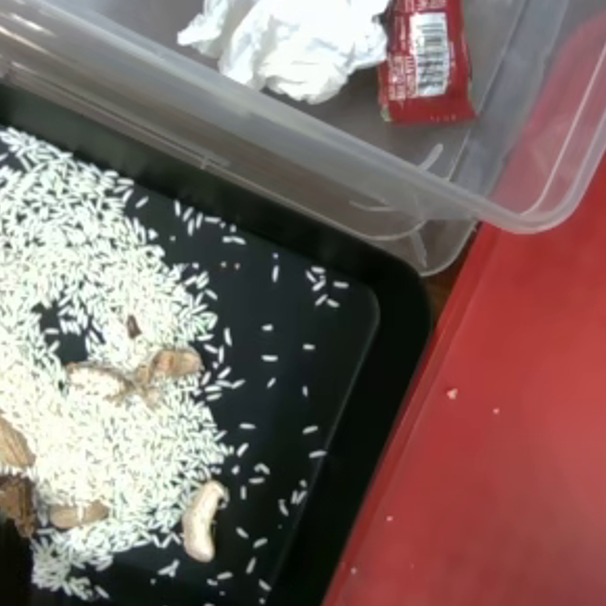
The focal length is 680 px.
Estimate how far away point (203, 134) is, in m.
0.277
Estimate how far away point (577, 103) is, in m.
0.231
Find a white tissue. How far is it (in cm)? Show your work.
Pixel: (297, 1)
Edge pixels: (199, 15), (379, 15)
Size in the image = 379 − 199 = 180 px
Actual size ≈ 6.8 cm
Distance from the camera = focal length × actual size / size in the image = 680 × 6.8 / 180 = 25.7 cm
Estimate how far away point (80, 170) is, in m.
0.271
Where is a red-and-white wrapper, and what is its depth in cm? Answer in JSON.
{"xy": [427, 65], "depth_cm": 28.0}
